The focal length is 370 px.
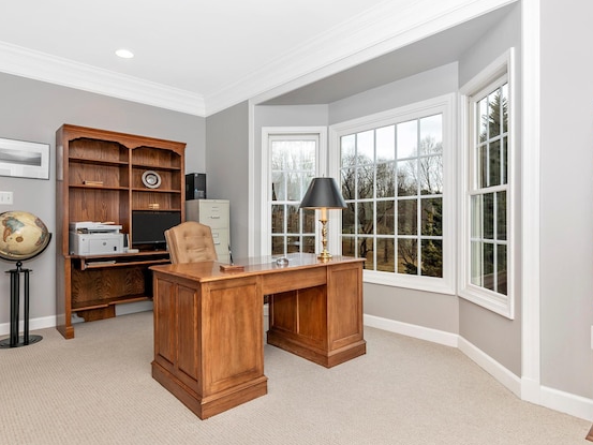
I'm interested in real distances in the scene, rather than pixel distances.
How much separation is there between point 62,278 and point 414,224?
364 centimetres

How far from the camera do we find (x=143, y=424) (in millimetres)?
2020

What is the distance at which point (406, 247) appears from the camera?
389 cm

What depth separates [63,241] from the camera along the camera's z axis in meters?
3.67

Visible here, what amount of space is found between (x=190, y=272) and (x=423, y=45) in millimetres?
2591

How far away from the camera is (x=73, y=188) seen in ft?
13.5

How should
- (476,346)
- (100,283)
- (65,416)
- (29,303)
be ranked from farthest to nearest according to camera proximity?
1. (100,283)
2. (29,303)
3. (476,346)
4. (65,416)

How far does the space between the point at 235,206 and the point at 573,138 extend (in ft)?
11.8

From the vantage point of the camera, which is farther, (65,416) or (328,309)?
(328,309)

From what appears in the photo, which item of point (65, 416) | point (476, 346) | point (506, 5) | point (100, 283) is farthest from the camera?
point (100, 283)

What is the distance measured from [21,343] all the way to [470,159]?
4394 mm

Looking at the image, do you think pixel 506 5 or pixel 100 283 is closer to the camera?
pixel 506 5

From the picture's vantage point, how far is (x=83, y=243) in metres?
3.65

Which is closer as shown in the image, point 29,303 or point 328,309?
point 328,309

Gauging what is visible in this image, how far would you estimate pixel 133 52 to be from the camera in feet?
12.4

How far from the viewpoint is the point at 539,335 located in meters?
2.35

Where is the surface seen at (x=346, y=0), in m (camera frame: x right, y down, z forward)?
(0.40, -1.77, 3.01)

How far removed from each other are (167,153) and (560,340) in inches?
178

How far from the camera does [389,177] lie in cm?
407

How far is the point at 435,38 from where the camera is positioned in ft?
9.83

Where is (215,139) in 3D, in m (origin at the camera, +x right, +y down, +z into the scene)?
(-1.15, -1.15, 5.16)

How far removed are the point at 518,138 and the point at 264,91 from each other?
281 cm

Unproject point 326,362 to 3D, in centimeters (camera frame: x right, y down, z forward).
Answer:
(23, 110, 288)
